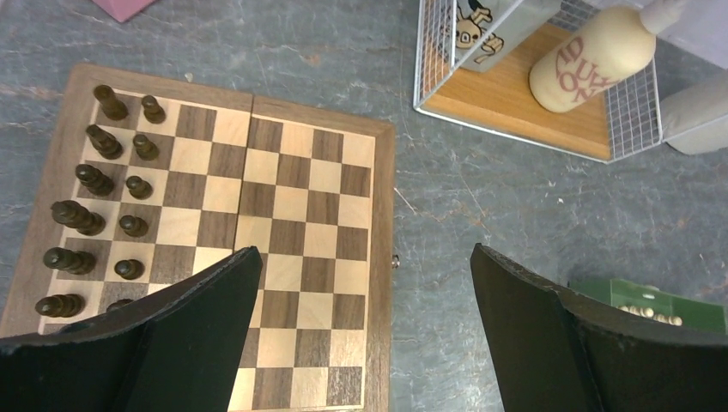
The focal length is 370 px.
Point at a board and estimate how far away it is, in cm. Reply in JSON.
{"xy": [269, 175], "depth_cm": 33.3}
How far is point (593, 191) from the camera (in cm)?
50.1
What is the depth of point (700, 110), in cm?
52.5
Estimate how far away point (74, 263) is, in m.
0.248
